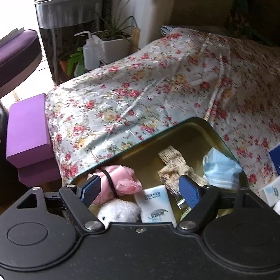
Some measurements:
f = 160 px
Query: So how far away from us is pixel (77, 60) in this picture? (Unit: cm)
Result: about 67.5 cm
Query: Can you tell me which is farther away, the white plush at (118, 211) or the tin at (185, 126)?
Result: the tin
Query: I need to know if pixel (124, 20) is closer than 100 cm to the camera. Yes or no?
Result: yes
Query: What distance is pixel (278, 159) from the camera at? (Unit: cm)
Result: about 28.2 cm
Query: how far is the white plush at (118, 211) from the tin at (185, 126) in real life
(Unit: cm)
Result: about 21.5 cm
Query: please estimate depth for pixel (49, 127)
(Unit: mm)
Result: about 365 mm
